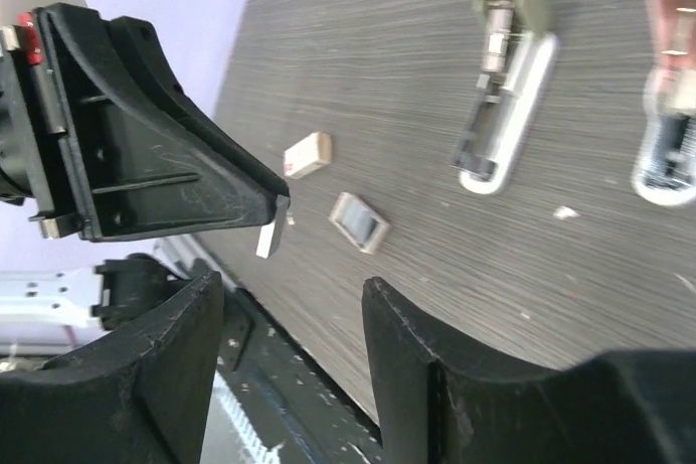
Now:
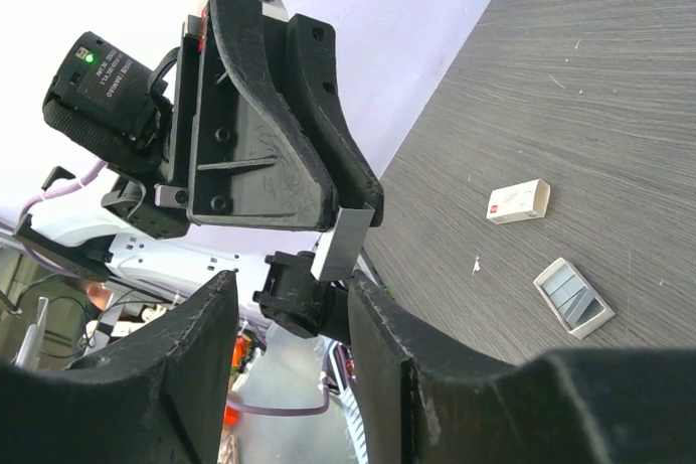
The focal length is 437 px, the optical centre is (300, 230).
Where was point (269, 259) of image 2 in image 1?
[98, 269]
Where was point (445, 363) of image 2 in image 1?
on the gripper
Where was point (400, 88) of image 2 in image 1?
[193, 75]
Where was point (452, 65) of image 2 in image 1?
[233, 46]
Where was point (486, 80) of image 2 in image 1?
[262, 53]
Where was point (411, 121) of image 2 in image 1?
[211, 105]
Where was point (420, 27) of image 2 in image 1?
[195, 13]
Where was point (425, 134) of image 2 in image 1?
[225, 114]
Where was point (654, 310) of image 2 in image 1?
[412, 213]
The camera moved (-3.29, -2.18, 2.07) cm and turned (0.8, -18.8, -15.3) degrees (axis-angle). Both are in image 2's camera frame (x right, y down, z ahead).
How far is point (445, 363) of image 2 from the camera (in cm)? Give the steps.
Same point in image 1: it moves with the camera, so can't triangulate
Estimated depth ≈ 7.2 cm
